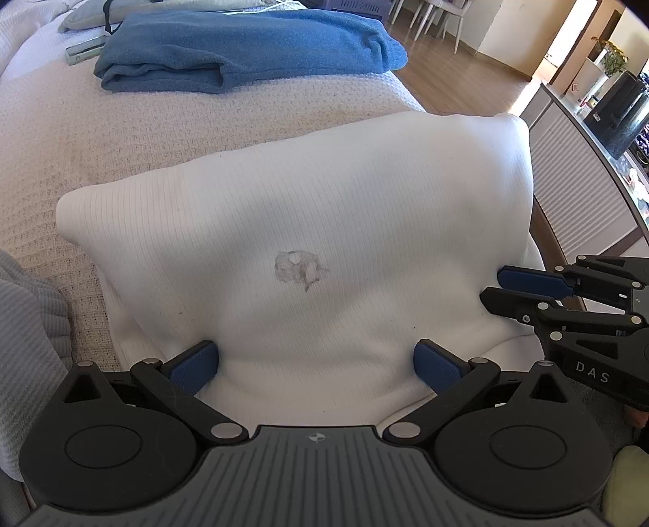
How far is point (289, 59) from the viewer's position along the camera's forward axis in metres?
0.221

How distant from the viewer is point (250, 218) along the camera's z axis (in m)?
0.121

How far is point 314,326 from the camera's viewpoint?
0.437 feet

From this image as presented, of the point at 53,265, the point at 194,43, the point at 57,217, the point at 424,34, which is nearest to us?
the point at 57,217

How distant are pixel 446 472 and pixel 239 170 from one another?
0.420ft

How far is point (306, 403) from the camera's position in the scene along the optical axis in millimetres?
131

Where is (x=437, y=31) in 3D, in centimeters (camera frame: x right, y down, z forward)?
(116.8, -229.0, 200.4)

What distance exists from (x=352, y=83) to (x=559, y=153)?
0.644m

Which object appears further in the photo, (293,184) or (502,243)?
(502,243)

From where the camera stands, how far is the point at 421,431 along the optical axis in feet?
0.184

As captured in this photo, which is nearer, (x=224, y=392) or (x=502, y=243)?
(x=224, y=392)

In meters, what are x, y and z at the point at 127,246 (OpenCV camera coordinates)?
(-0.079, -0.012, 0.112)

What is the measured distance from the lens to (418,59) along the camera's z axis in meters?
1.453

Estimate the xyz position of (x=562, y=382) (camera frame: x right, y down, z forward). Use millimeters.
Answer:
(72, 31, 61)

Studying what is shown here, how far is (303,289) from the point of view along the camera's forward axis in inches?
5.08

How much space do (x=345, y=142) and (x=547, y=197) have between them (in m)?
0.755

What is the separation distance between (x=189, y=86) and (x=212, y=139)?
69mm

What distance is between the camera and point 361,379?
0.137 m

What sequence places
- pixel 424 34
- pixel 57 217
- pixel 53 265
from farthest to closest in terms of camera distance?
pixel 424 34
pixel 53 265
pixel 57 217

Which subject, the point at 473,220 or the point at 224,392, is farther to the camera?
the point at 473,220

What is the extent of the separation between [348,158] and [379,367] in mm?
99

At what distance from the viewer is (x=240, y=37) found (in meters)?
0.207
